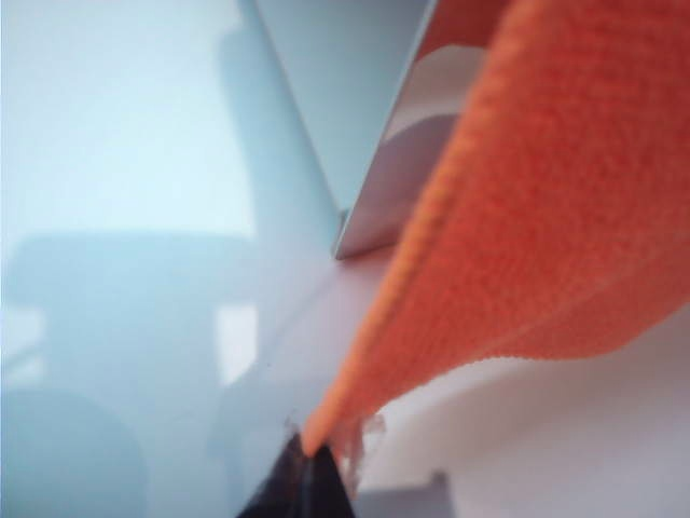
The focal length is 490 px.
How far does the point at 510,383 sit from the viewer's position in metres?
0.188

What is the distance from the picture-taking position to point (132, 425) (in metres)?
0.159

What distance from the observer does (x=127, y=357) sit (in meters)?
0.164

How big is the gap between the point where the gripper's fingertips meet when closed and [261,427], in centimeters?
7.8

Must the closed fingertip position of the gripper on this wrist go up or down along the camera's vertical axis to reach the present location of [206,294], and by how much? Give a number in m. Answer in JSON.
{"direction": "up", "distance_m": 0.026}

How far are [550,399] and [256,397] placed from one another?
112mm

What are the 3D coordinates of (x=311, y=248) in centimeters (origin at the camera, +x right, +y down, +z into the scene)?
(-1.6, -0.4, 18.6)

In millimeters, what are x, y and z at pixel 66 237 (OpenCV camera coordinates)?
(-99, -8, 170)

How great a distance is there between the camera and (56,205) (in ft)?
0.564

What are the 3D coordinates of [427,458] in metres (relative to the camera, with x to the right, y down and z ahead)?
(0.026, 0.071, 0.175)

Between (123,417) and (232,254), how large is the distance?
0.064 meters

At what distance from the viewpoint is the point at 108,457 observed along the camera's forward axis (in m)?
0.156

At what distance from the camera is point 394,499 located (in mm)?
170

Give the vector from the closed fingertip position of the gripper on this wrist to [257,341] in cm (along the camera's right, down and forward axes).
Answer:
(-2.5, -0.9, 7.9)

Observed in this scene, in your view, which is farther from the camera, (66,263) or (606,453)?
(606,453)

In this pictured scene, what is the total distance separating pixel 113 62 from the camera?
0.621 feet

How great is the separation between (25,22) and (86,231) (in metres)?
0.089

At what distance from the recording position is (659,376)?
0.202 metres

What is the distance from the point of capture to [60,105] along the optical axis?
0.594 feet

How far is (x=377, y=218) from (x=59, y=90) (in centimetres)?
12.9

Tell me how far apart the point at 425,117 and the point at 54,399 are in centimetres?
14.3

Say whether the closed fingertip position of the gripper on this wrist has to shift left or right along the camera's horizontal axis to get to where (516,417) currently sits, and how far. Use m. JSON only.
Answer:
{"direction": "right", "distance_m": 0.071}

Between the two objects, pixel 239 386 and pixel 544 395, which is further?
pixel 544 395

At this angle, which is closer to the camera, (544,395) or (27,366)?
(27,366)

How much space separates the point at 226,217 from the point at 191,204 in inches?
0.54
